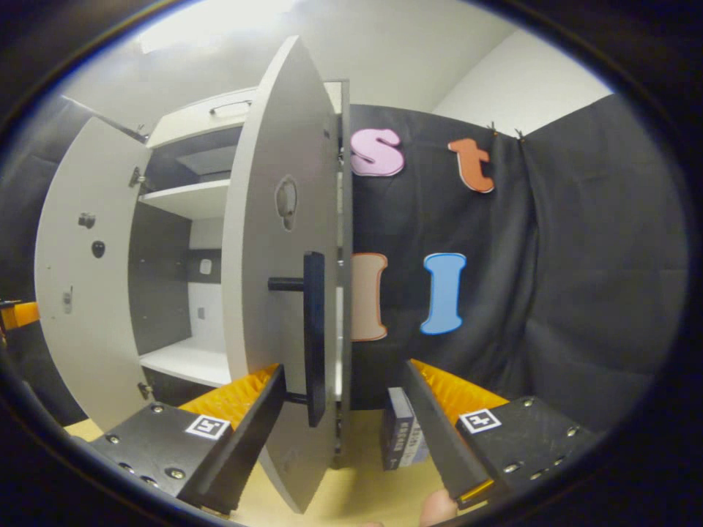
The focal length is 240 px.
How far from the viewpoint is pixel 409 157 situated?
722mm

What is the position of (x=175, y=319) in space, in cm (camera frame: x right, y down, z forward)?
(-49.9, 17.9, 51.2)

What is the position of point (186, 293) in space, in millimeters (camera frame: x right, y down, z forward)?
(-497, 99, 576)

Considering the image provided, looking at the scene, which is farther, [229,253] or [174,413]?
[229,253]

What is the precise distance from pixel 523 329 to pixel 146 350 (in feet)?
4.013

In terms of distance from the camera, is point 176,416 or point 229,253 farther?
point 229,253

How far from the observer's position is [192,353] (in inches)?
18.46

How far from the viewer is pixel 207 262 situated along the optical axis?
590 mm

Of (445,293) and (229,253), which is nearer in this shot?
(229,253)

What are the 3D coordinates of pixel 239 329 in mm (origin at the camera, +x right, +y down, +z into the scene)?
(-67, 44, 123)

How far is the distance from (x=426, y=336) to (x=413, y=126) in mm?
855

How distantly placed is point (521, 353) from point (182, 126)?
135.3 cm

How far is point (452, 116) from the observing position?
153.6 cm

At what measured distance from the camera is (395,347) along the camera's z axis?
0.693 m

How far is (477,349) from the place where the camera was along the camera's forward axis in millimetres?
696

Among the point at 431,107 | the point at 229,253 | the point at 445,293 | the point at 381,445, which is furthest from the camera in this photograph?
the point at 431,107

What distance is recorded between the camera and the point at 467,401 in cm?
8.6

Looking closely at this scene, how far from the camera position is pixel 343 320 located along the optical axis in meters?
0.354

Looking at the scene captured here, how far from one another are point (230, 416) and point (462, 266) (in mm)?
761

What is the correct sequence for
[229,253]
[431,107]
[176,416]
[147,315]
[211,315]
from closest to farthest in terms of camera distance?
[176,416] → [229,253] → [147,315] → [211,315] → [431,107]

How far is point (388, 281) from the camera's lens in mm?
700

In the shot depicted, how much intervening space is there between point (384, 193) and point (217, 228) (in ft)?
1.714

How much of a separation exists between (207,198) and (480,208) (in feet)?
2.694
